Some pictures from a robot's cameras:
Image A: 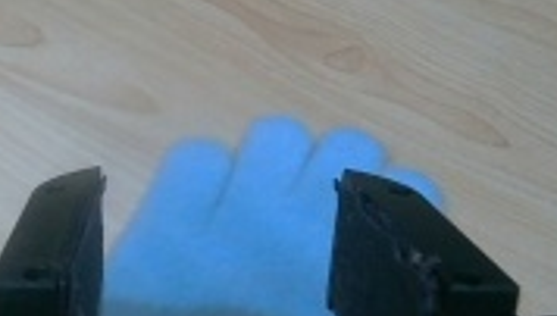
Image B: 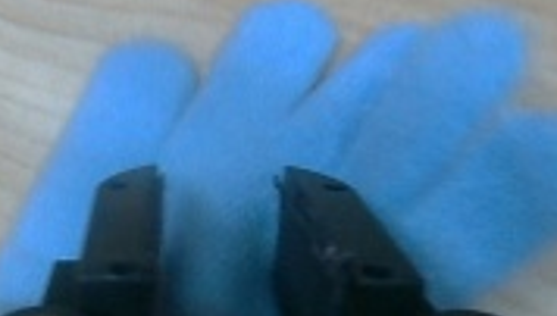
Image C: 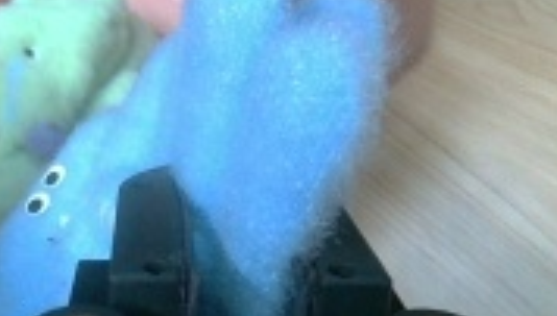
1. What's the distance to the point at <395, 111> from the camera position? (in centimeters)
28.1 cm
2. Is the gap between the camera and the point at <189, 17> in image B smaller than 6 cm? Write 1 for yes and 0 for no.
0
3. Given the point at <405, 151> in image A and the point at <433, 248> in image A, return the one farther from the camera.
the point at <405, 151> in image A
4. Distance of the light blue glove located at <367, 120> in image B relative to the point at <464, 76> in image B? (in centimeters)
1.7 cm
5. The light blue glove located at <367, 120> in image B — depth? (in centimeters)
11.3 cm
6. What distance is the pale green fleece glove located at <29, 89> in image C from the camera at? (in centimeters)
26.0 cm
